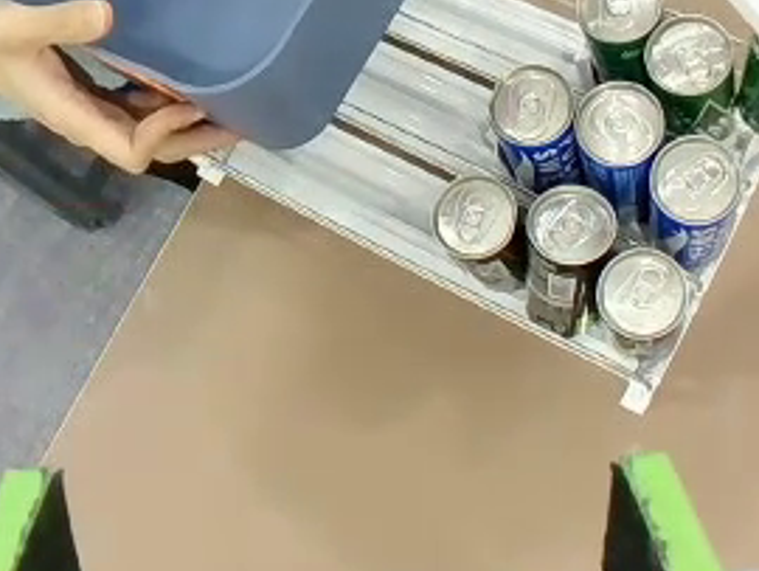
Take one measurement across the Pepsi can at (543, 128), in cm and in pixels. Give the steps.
Real size ≈ 4.6 cm
Endpoints: (494, 133), (573, 125)
Size in the image = √((573 - 494)² + (133 - 125)²) = 79 px
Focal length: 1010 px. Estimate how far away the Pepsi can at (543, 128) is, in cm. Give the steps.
Depth = focal length · real size / size in the image = 1010 · 4.6 / 79 = 58.8 cm
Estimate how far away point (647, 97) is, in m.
0.56
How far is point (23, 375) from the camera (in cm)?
179.2
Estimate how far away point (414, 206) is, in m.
0.73
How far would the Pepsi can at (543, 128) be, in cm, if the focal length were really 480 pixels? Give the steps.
Depth = focal length · real size / size in the image = 480 · 4.6 / 79 = 27.9 cm
